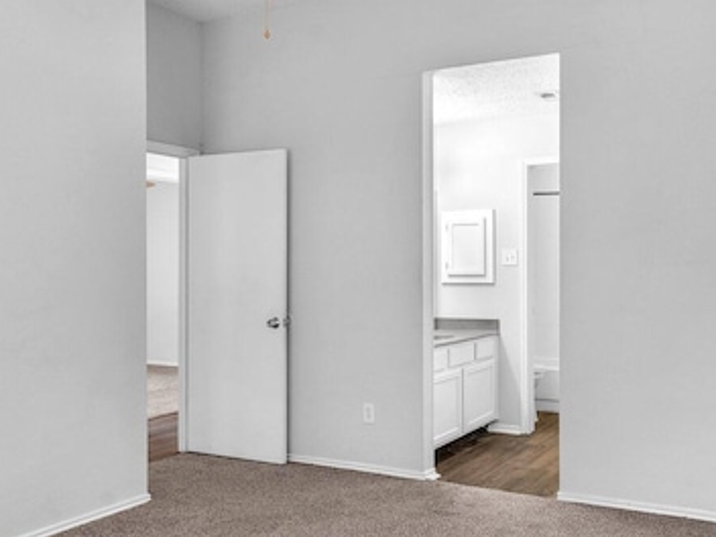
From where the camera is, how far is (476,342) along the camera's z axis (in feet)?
17.3

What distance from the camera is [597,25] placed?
3585 mm

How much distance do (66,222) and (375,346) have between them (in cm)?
170

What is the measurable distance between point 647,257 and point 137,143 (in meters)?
2.58

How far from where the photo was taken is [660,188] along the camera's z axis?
3387mm

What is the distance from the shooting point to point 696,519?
10.6ft

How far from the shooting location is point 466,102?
5360 millimetres

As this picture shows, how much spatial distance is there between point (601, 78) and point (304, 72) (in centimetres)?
180

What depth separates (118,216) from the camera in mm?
3817

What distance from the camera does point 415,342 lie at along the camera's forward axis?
13.6ft

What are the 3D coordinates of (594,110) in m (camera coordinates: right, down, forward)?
(1.16, -0.77, 3.58)

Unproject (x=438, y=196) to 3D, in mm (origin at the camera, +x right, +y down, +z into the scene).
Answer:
(669, -589, 6129)

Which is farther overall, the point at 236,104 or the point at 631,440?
the point at 236,104

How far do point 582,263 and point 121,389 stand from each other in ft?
7.72

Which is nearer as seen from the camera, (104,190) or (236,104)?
(104,190)

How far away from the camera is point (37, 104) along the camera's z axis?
135 inches

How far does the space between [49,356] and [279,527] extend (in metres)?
1.27

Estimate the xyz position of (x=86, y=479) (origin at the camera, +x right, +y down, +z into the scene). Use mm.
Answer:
(-1255, 988, 3622)

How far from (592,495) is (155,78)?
3440 millimetres

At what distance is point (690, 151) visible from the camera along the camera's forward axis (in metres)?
3.32

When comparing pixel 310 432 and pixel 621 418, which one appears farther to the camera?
pixel 310 432
